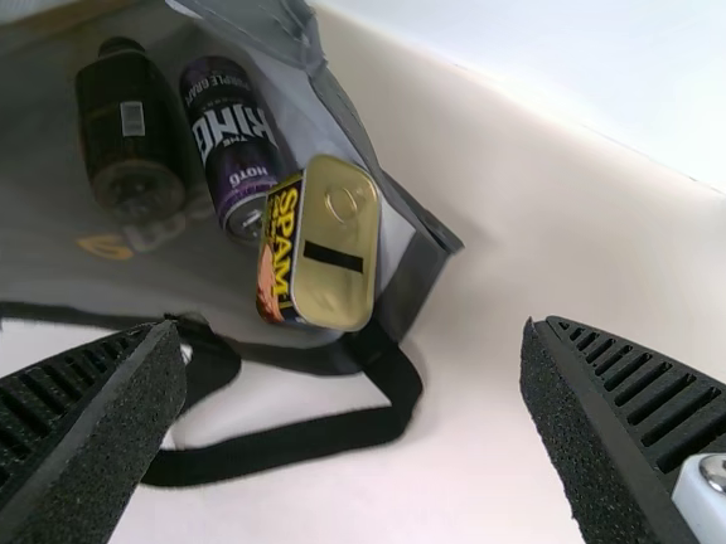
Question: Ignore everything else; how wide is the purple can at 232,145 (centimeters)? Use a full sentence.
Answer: A grasp on the purple can at 232,145 requires a jaw opening of about 5.1 cm.

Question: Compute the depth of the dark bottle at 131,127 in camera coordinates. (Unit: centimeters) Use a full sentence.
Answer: The estimated depth of the dark bottle at 131,127 from the camera is 34.8 cm.

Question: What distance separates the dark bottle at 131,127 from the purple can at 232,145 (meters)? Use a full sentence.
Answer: The actual distance between the dark bottle at 131,127 and the purple can at 232,145 is close to 0.083 m.

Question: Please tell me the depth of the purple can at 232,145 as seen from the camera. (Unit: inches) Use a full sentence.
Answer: The camera is separated from the purple can at 232,145 by 12.9 in.

